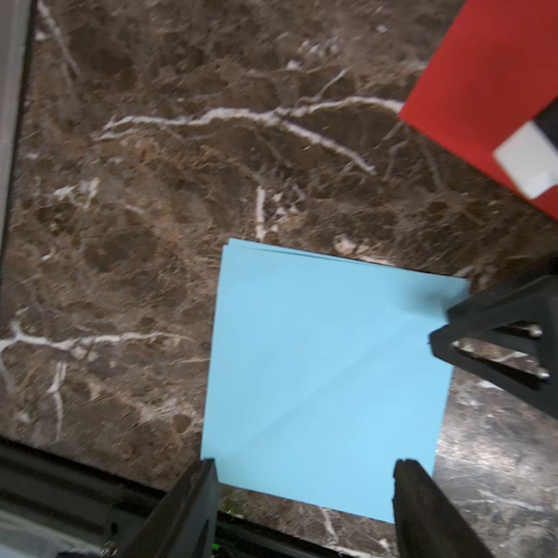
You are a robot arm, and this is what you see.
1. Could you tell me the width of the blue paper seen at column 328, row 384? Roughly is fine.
189 millimetres
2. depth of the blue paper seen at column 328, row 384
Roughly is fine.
260 millimetres
